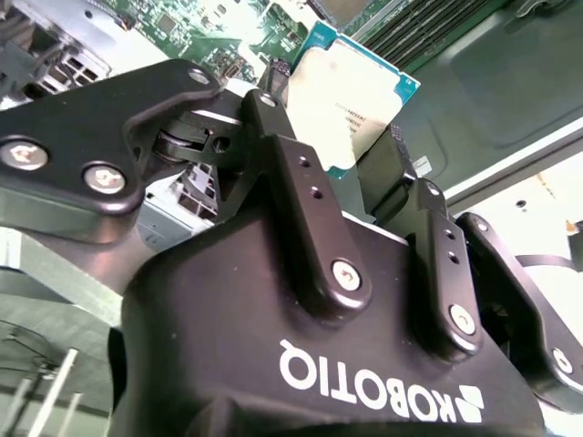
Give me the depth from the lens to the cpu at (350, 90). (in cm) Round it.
Around 13 cm

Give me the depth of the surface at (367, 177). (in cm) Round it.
Around 14 cm

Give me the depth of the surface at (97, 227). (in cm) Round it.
Around 6 cm

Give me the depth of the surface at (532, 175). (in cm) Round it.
Around 18 cm

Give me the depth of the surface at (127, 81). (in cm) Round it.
Around 8 cm

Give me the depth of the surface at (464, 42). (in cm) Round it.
Around 28 cm

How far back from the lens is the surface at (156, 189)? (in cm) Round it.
Around 29 cm

